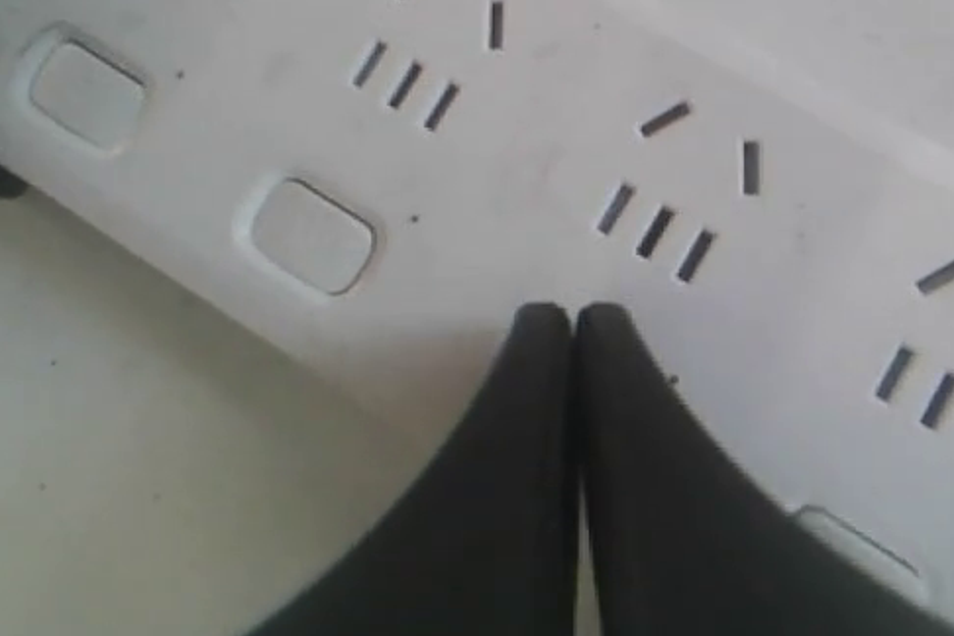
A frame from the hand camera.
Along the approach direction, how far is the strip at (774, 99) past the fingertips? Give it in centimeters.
2.1 centimeters
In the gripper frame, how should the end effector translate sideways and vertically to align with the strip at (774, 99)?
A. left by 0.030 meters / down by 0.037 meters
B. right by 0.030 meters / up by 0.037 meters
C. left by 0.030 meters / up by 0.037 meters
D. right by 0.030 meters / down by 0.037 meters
B. right by 0.030 meters / up by 0.037 meters
